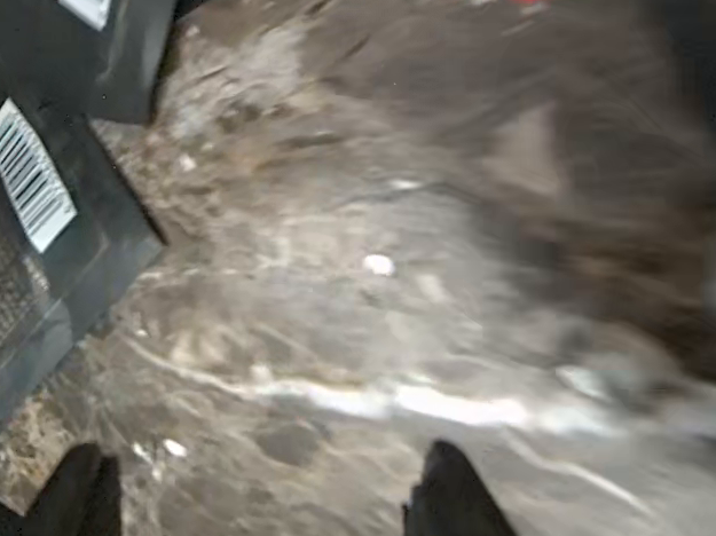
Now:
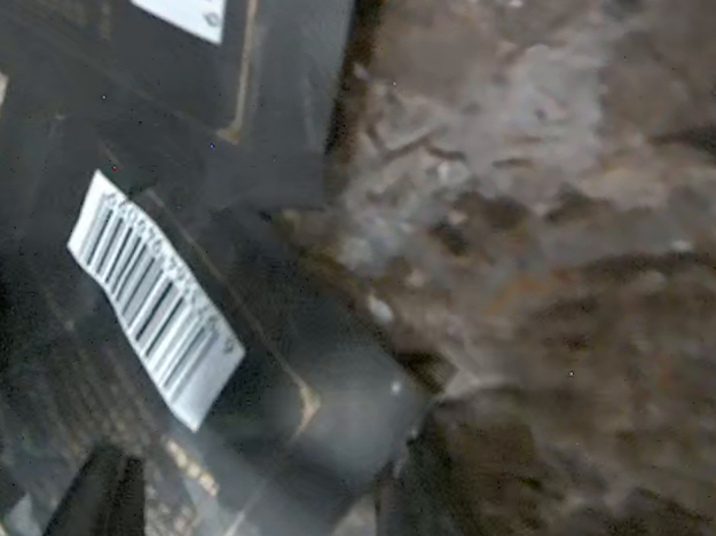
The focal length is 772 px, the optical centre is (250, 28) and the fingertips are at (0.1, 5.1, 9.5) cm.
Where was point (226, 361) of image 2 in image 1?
[65, 216]
